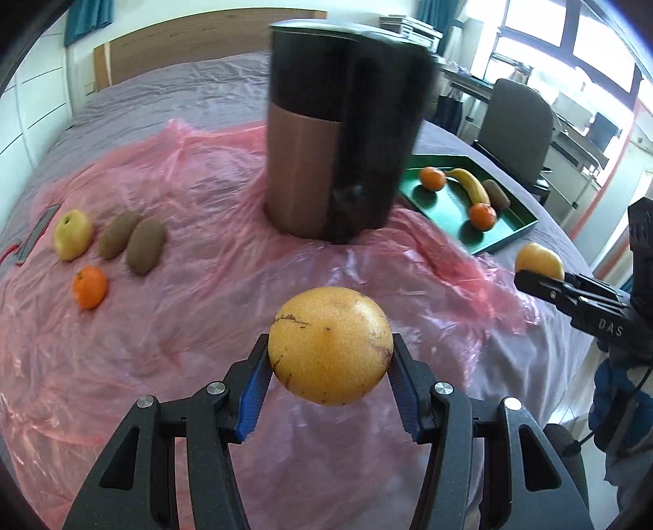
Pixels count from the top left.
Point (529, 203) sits 0.433 m from the camera.
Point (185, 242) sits 0.248 m from the camera.
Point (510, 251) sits 0.309 m from the camera.
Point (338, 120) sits 0.169 m from the camera.
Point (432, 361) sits 0.195 m from the camera.
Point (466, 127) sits 1.528 m from the camera.
